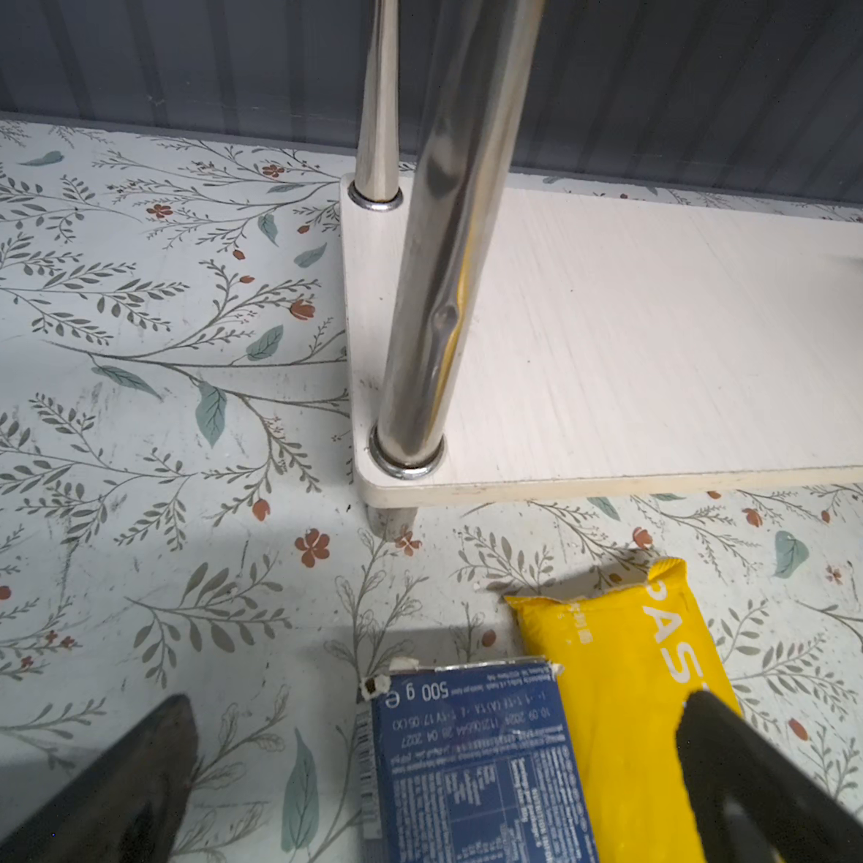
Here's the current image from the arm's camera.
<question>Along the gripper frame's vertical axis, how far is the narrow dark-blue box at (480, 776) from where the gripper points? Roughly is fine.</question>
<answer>Down: 8 cm.</answer>
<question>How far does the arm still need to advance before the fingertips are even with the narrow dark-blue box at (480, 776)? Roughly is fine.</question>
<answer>4 cm.</answer>
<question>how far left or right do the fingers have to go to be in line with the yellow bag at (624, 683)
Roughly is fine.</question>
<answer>Right: 8 cm.</answer>
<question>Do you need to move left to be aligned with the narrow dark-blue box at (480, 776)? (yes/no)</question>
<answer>No.</answer>
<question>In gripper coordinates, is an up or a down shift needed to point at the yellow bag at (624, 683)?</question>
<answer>Down.</answer>
